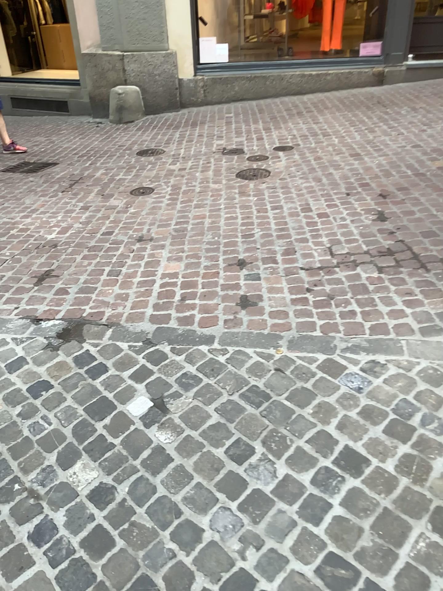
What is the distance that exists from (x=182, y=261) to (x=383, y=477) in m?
1.68

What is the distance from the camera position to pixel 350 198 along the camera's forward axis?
344cm

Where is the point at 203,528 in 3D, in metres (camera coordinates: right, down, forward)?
(-0.05, 0.71, 1.45)

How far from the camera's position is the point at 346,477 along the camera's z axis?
1.54 m

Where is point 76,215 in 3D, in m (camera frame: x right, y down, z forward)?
(-1.08, -0.55, 3.64)

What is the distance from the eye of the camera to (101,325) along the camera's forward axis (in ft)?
7.62

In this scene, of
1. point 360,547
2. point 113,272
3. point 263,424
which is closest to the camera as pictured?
point 360,547

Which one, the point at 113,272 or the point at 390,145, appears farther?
the point at 390,145

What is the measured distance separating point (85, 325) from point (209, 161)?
2.62m

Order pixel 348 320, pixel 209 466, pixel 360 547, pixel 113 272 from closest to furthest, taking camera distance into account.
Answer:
pixel 360 547 < pixel 209 466 < pixel 348 320 < pixel 113 272

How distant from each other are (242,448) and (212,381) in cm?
34

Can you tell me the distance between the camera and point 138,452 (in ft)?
5.55

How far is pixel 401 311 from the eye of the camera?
2.21m

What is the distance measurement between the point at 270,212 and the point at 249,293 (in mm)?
1066

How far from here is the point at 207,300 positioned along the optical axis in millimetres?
2441

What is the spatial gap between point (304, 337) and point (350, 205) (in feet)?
5.03

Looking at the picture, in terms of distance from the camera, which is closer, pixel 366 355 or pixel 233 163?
pixel 366 355

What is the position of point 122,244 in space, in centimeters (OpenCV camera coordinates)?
(-62, -28, 309)

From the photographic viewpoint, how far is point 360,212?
3215 mm

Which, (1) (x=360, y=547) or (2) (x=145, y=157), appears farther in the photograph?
(2) (x=145, y=157)

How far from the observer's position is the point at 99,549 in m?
1.43

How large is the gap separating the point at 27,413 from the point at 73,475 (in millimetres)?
386

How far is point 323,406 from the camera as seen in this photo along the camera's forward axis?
1.78 meters
